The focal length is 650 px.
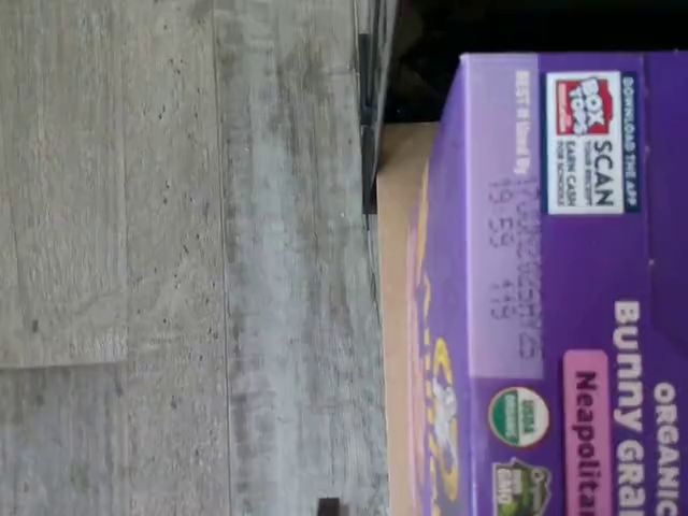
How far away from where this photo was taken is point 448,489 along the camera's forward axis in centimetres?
13.6

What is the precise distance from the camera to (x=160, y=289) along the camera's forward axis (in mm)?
382

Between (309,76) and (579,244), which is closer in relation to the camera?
(579,244)

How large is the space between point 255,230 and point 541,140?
0.290 m

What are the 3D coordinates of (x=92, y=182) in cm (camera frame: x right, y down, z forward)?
(-15.5, -5.2, 38.7)

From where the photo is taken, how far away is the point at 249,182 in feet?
1.276

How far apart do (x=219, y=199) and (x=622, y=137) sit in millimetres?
305

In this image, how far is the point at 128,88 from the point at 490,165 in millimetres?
335

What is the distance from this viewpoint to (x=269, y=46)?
397 millimetres

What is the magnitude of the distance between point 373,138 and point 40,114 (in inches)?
8.78

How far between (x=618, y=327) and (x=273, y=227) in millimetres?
295

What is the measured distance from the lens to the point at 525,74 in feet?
0.369

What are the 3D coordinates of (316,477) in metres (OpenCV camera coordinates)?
(-0.021, 0.120, 0.374)

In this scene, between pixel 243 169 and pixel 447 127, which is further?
pixel 243 169

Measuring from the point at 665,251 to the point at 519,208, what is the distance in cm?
2.5

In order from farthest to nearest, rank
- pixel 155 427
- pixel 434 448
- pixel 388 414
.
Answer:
pixel 155 427 > pixel 388 414 > pixel 434 448

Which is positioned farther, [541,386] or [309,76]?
[309,76]

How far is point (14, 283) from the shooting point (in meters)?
0.381

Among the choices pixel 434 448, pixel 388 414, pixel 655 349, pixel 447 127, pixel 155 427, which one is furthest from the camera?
pixel 155 427

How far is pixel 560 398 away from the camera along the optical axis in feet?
0.355

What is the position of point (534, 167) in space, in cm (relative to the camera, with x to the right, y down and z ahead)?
(3.1, -1.8, 11.1)

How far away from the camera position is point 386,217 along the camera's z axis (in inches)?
12.43

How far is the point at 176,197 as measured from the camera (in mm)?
387
